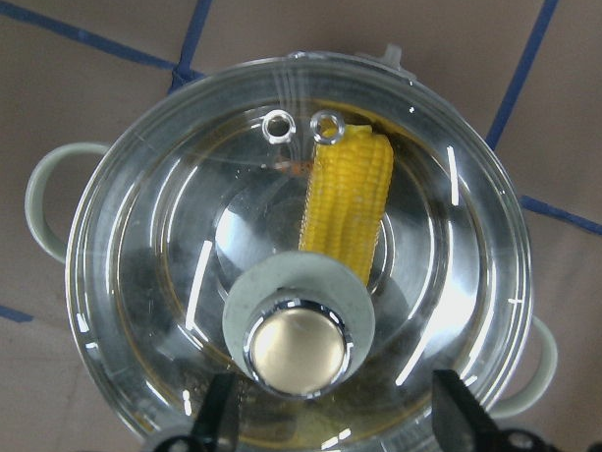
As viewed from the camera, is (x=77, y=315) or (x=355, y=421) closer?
(x=77, y=315)

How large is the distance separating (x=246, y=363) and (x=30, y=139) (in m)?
0.284

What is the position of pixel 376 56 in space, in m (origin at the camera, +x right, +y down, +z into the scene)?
(0.056, -0.127, 0.342)

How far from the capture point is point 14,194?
36.5cm

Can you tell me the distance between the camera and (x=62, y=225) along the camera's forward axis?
0.370 metres

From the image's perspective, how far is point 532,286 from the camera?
9.25 inches

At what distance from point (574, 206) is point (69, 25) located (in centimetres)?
41.4

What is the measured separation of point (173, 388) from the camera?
27.4cm

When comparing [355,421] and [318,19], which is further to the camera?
[318,19]

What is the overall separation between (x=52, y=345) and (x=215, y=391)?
32.1 centimetres

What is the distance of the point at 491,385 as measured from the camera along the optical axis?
24.7 centimetres

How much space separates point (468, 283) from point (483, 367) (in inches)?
1.85

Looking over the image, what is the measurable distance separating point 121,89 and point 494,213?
0.280 metres

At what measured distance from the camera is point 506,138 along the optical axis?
0.354m

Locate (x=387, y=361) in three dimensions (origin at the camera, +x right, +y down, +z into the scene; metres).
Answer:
(0.059, 0.092, 0.310)

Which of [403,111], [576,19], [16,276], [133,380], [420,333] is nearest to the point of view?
[403,111]

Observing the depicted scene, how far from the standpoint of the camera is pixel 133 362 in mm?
258

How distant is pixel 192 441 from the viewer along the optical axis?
0.361ft

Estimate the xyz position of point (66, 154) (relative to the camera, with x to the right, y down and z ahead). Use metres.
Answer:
(-0.122, -0.037, 0.238)

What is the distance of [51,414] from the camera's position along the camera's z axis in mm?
403

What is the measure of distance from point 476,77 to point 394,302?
18.0 cm

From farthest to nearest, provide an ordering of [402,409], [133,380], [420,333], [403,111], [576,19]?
1. [576,19]
2. [420,333]
3. [402,409]
4. [133,380]
5. [403,111]

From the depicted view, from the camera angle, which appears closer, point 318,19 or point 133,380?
point 133,380
